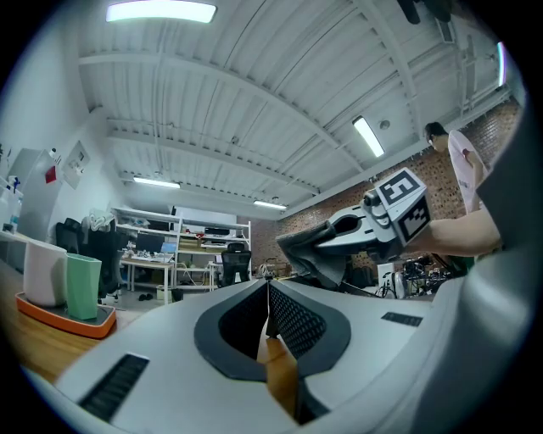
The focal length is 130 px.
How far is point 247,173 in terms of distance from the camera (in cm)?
329.5

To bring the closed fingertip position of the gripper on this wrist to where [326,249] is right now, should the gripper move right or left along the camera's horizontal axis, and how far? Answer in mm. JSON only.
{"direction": "right", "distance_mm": 80}

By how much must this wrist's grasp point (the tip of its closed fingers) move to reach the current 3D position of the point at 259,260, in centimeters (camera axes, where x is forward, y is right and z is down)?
(659.7, -59.3, 241.7)

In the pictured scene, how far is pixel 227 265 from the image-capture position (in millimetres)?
2052

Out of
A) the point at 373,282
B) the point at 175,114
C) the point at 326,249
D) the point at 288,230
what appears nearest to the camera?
the point at 326,249

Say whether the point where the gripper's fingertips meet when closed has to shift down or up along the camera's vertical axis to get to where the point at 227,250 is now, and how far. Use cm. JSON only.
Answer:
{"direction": "down", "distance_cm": 53.7}

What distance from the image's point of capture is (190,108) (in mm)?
1447

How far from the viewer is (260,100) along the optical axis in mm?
1535

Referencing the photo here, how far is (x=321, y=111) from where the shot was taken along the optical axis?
1.730 meters

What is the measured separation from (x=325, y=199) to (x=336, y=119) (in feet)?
8.195

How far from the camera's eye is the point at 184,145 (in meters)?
2.056

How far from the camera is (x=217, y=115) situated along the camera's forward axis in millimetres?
1687

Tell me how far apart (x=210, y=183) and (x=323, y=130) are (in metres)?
3.213

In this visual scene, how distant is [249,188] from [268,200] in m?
1.098

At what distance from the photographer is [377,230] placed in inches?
5.71

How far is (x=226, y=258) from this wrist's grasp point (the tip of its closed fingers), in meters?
2.143

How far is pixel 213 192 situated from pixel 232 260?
2610 millimetres

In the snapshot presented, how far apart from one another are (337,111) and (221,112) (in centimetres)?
193.5

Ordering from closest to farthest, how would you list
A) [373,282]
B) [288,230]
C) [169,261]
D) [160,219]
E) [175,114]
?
[175,114], [169,261], [373,282], [160,219], [288,230]

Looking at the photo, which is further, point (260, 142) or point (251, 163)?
point (251, 163)

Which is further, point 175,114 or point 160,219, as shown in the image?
point 160,219

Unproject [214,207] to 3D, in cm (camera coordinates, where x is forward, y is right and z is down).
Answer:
(410.3, -187.6, -27.3)

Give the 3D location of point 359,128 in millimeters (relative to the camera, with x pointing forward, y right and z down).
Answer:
(1546, 1412, -1379)

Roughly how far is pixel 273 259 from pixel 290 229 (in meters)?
1.679

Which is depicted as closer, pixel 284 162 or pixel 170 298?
pixel 170 298

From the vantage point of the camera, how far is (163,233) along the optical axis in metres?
2.601

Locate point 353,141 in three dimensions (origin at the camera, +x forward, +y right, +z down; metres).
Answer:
(2.270, 1.818, -1.624)
